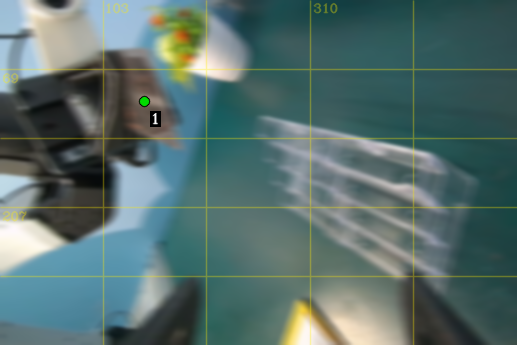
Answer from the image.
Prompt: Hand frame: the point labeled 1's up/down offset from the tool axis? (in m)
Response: You need 0.038m up.

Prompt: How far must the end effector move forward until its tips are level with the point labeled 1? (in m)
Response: Roughly 0.094m.

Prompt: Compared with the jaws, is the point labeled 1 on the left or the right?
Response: Hmm, left.

